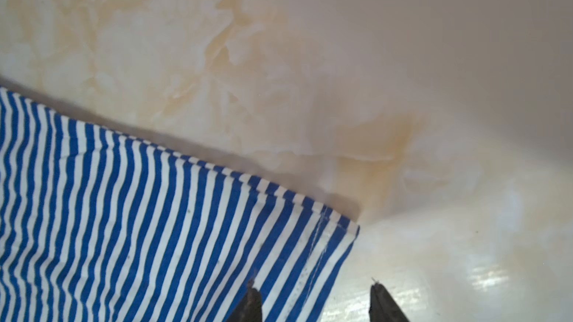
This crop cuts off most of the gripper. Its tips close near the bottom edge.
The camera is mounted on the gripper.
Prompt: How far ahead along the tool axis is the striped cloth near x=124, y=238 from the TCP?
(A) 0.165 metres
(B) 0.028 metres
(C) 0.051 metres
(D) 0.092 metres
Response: (C) 0.051 metres

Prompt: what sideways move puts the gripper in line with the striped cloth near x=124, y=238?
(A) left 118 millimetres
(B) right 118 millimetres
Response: (A) left 118 millimetres

